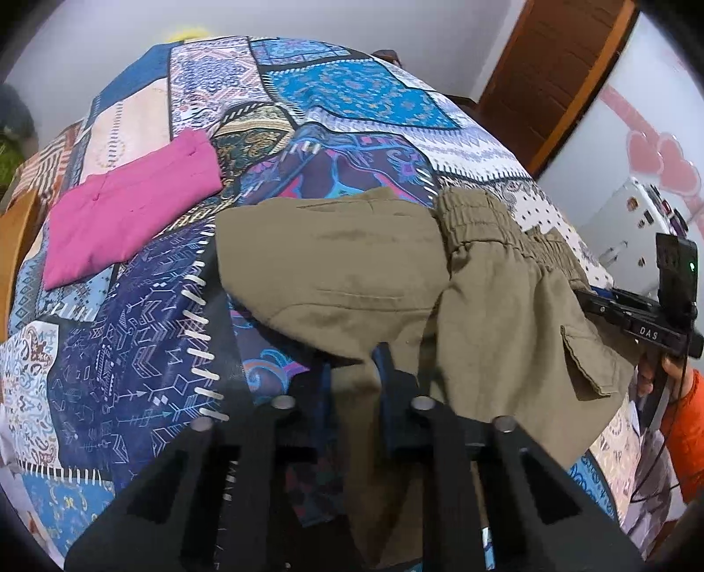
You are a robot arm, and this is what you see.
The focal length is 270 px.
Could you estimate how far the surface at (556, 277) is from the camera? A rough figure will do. 13 cm
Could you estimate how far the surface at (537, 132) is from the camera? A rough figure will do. 141 cm
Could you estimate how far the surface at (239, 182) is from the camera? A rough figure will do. 22 cm
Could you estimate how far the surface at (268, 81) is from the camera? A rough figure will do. 35 cm
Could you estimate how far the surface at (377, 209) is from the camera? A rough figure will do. 15 cm
